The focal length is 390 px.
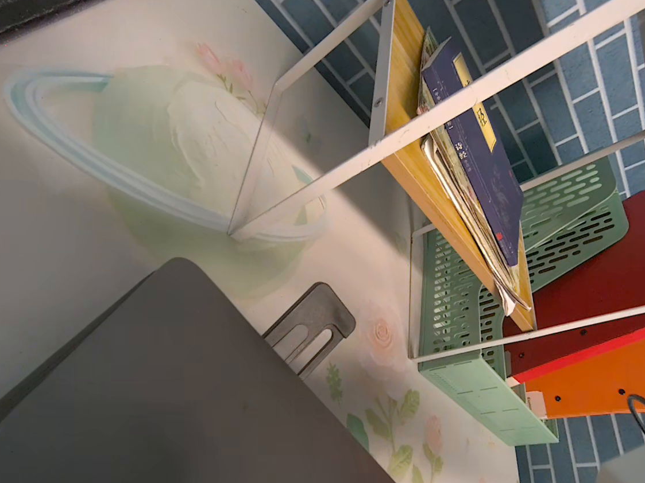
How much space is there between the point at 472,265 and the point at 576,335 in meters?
0.240

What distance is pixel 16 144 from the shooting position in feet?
0.853

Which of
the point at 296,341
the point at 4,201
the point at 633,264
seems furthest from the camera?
the point at 633,264

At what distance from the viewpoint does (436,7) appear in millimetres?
491

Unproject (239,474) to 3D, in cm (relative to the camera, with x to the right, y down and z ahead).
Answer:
(-3.0, 8.1, 13.9)

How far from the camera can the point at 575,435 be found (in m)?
0.664

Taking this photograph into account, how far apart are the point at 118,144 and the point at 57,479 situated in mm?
245

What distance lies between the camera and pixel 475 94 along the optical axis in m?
0.210

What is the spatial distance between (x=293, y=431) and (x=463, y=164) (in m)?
0.256

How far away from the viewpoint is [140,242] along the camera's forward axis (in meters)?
0.289

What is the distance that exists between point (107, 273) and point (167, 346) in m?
0.153

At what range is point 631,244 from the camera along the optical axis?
0.466 metres

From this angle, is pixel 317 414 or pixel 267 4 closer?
pixel 317 414

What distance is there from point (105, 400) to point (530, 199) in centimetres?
52.7

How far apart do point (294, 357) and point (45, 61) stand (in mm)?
252

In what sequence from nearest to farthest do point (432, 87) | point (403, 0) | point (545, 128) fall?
1. point (432, 87)
2. point (403, 0)
3. point (545, 128)

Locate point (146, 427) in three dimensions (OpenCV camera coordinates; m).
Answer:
(-0.054, 0.055, 0.123)

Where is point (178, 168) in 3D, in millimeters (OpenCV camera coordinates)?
(-111, -52, 336)

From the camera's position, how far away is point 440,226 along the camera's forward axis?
29.7 cm

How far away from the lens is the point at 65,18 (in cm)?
31.2

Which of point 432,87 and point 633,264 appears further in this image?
point 633,264

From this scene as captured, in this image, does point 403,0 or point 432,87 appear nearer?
point 432,87

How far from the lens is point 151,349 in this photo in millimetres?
135
